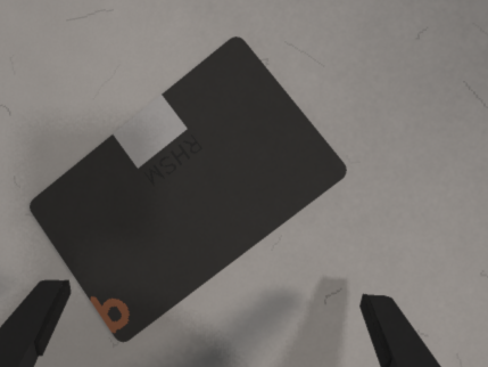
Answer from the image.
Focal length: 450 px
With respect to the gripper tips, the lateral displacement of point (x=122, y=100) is 3.1 cm left.
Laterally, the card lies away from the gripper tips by 1.0 cm left.
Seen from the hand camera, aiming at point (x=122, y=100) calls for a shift up.
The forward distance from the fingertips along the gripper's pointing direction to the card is 3.5 cm.
